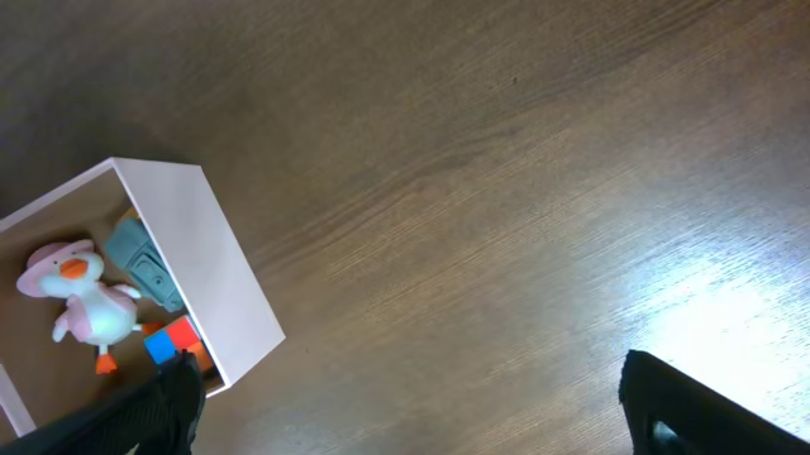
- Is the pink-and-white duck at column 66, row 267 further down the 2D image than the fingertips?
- no
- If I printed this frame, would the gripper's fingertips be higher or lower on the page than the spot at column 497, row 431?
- higher
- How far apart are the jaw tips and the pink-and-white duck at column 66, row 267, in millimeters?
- 398 millimeters
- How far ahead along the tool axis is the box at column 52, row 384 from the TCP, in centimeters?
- 19.4 centimeters
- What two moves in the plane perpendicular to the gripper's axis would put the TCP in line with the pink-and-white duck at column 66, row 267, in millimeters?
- left 298 millimeters, then down 112 millimeters
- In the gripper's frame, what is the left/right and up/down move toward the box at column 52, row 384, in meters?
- left 0.309 meters, then down 0.205 meters
